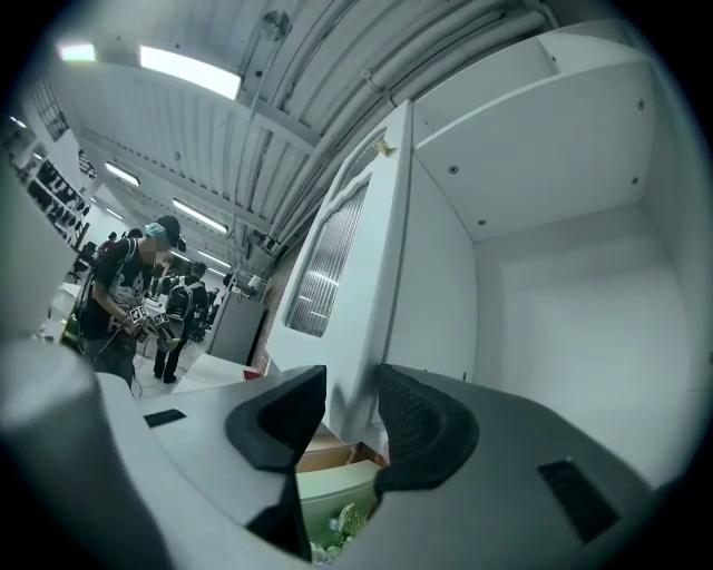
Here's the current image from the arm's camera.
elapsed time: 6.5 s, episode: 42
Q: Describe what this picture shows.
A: A gripper with black fingertips is in front of an open white cabinet with a ribbed window in its door, while people stand in a large workspace on the left.
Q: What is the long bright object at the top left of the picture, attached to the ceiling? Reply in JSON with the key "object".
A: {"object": "ceiling light"}
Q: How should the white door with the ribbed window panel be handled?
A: Hold it by its edge or handle and swing it slowly, without pressing on the ribbed panel.
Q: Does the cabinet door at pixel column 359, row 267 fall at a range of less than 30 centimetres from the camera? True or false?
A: true
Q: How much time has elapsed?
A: The elapsed time is 6.5 s.
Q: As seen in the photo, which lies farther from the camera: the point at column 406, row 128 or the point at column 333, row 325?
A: the point at column 406, row 128
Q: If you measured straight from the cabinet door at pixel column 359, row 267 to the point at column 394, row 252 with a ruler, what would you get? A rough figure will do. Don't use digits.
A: three centimetres
